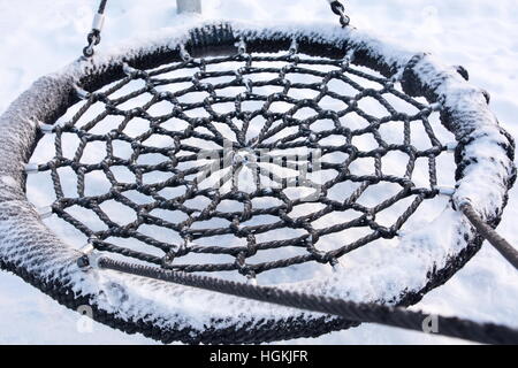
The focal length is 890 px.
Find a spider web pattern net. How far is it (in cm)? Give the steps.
Position in the image: (242, 162)
Edge pixels: (42, 173), (446, 148)
Apparent size = √((446 - 42)² + (173 - 148)²) = 405 px
True size ≈ 90.0 cm
Distance = focal length × true size / apparent size = 890 × 90.0 / 405 = 197.8 cm
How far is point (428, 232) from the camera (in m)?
1.512
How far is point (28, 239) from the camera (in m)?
1.518
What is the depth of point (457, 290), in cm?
183.2
